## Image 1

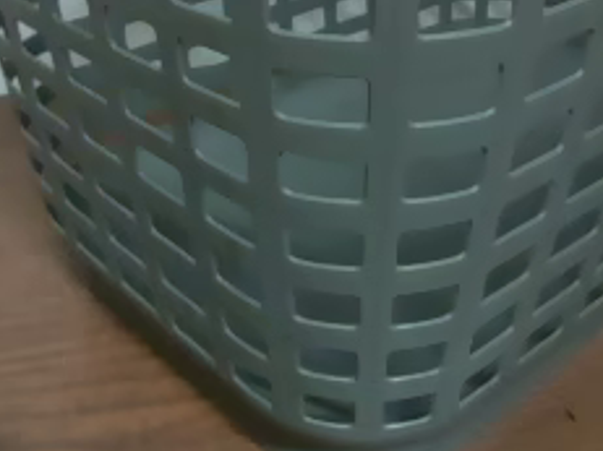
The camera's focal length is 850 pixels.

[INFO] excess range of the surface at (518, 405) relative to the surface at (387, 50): 16.5 cm
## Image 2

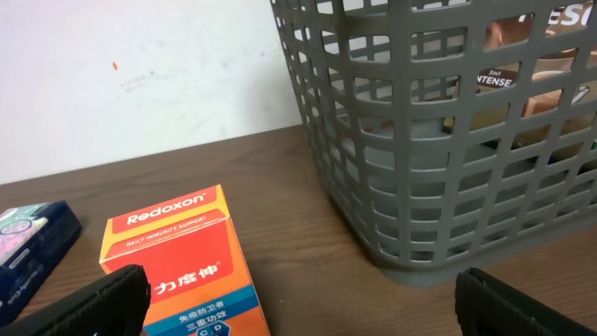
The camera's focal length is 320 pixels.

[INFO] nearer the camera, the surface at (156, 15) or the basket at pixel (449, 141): the basket at pixel (449, 141)
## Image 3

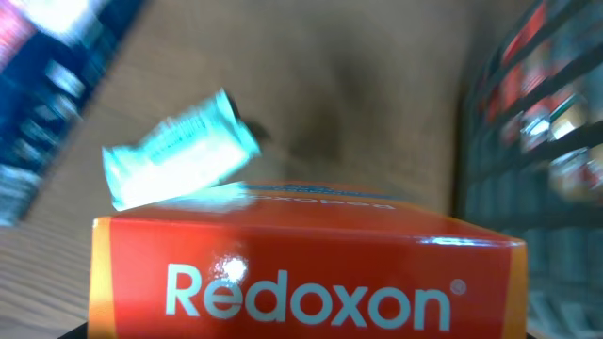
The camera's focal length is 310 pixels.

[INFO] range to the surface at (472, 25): 32.0 cm
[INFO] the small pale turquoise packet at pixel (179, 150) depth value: 24.0 cm
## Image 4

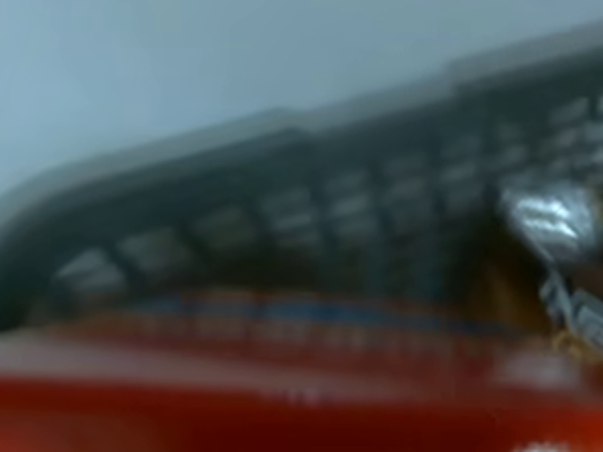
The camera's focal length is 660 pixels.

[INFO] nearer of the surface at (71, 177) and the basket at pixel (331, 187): the basket at pixel (331, 187)
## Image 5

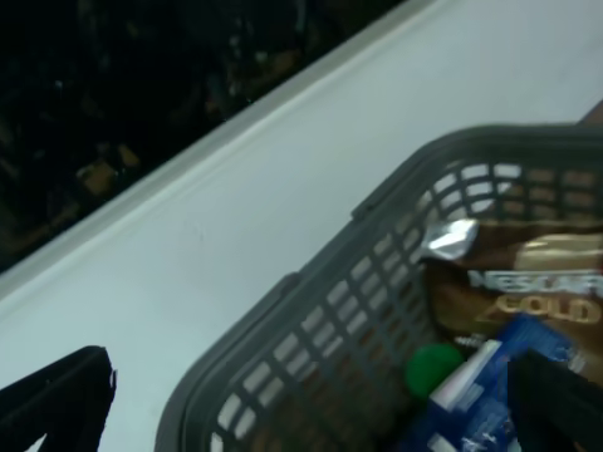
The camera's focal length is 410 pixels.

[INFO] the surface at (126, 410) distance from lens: 52.3 cm
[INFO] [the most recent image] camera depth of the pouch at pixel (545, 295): 36.5 cm
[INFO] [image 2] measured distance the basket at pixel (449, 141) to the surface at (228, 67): 47.2 cm
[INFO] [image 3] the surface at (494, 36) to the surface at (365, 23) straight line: 13.7 cm
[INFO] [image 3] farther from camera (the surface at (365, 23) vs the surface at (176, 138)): the surface at (365, 23)
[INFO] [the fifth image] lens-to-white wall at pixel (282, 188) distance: 54.3 cm
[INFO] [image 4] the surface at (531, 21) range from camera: 52.9 cm
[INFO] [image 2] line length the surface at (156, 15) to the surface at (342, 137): 43.8 cm
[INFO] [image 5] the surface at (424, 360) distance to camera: 45.4 cm
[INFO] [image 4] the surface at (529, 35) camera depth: 53.9 cm
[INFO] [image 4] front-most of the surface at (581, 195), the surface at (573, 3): the surface at (581, 195)
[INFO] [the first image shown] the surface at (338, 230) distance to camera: 21.6 cm
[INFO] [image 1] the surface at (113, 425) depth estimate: 33.4 cm
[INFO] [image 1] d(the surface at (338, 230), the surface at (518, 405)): 16.4 cm
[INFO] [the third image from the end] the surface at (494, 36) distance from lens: 31.8 cm
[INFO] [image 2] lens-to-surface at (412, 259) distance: 25.4 cm
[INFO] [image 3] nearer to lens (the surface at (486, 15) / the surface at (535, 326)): the surface at (535, 326)
